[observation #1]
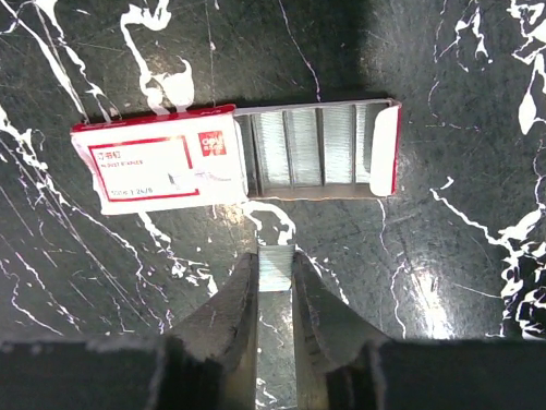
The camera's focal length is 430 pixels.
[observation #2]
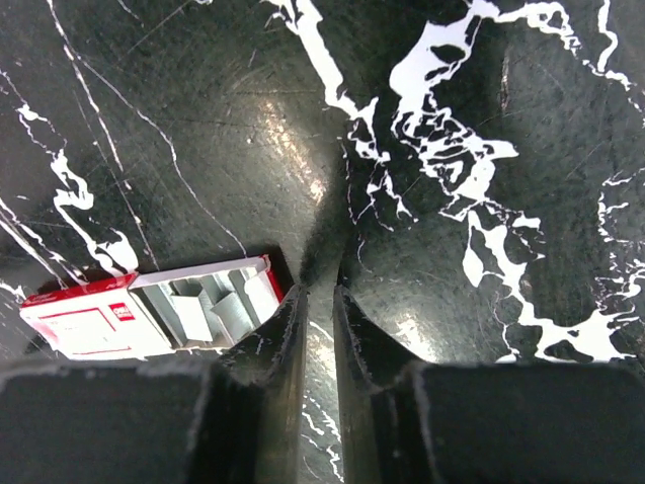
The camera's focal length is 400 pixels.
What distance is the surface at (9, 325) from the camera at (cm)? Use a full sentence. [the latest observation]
The camera is separated from the surface at (9, 325) by 21.2 cm.

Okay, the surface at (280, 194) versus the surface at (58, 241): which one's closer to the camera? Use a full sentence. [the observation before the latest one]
In the comparison between the surface at (280, 194) and the surface at (58, 241), the closer to the camera is the surface at (280, 194).

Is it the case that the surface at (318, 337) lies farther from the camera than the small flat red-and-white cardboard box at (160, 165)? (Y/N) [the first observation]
N

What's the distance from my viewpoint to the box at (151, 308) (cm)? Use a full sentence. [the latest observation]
Looking through the camera, the box at (151, 308) is about 16.7 cm away.

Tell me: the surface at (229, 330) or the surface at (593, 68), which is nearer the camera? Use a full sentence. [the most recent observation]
Out of the surface at (229, 330) and the surface at (593, 68), closest to the camera is the surface at (593, 68).

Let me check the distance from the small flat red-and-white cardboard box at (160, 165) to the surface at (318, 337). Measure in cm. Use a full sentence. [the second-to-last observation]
The actual distance between the small flat red-and-white cardboard box at (160, 165) and the surface at (318, 337) is close to 12.0 cm.

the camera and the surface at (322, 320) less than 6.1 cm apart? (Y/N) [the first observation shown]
N

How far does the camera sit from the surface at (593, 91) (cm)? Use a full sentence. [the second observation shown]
Seen from the camera, the surface at (593, 91) lies at a depth of 9.9 cm.

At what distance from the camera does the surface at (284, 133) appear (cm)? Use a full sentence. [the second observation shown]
The estimated depth of the surface at (284, 133) from the camera is 12.2 cm.

